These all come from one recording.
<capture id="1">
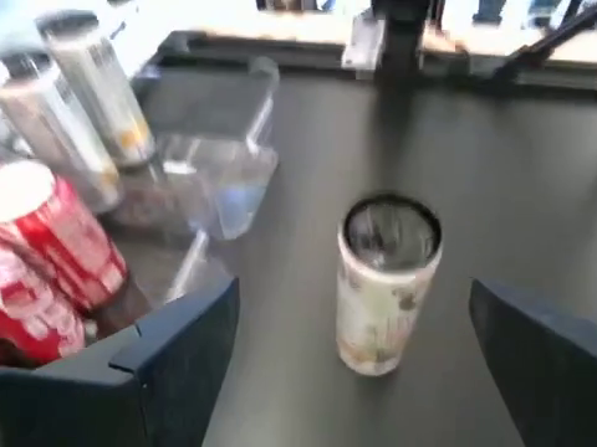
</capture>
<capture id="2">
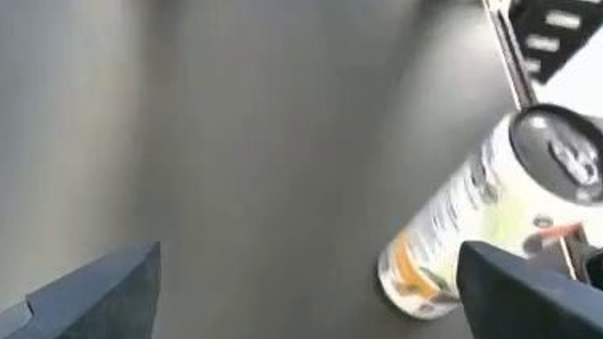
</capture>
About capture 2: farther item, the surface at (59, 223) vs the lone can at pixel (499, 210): The surface at (59, 223)
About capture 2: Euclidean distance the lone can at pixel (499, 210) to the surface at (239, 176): 0.191 meters
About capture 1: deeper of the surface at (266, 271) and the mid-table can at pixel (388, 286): The surface at (266, 271)
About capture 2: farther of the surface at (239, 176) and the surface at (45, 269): The surface at (239, 176)
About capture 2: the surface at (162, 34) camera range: 0.432 meters
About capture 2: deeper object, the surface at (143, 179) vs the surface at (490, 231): The surface at (143, 179)
